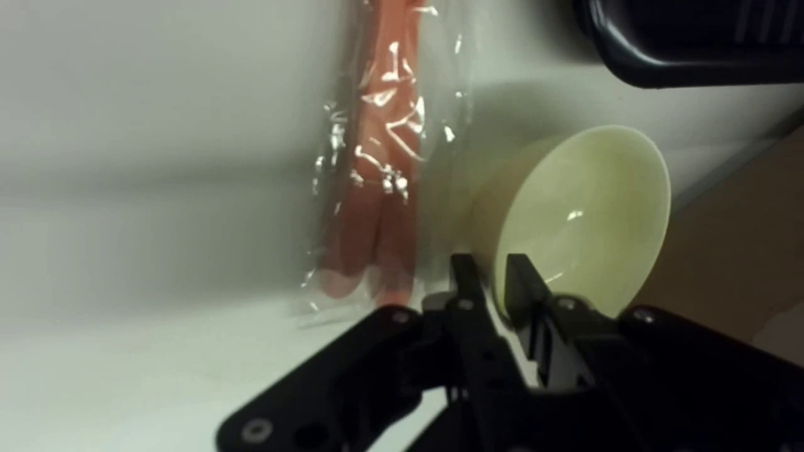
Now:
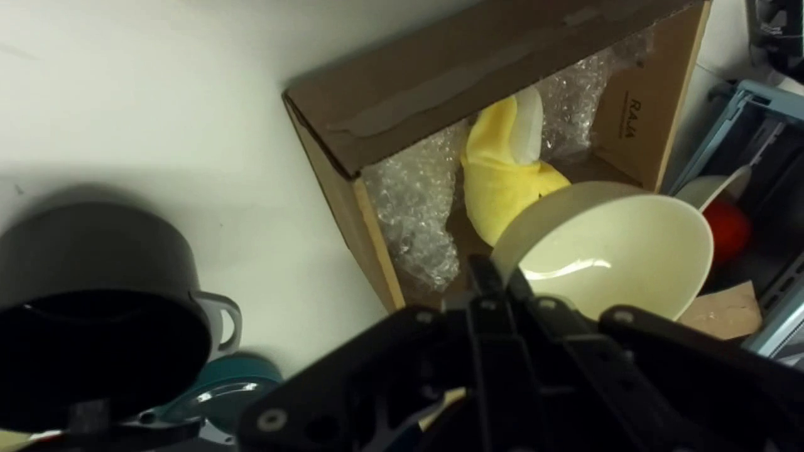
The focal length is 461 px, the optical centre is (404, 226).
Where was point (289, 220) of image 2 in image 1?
out of view
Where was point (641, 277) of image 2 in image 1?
moved
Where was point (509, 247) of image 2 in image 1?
moved
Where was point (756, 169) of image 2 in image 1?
out of view
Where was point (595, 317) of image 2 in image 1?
moved
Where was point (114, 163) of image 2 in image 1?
out of view
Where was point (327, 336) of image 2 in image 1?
out of view
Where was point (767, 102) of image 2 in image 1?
out of view
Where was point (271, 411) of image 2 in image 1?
on the gripper
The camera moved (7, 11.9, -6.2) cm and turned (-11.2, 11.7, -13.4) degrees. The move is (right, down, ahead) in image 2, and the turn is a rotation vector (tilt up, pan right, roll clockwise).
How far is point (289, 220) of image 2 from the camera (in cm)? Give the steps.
Match in image 1: out of view, so can't triangulate
Estimated depth ≈ 35.4 cm
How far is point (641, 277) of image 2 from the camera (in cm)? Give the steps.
Match in image 1: it moved, so can't triangulate
Estimated depth ≈ 19.0 cm
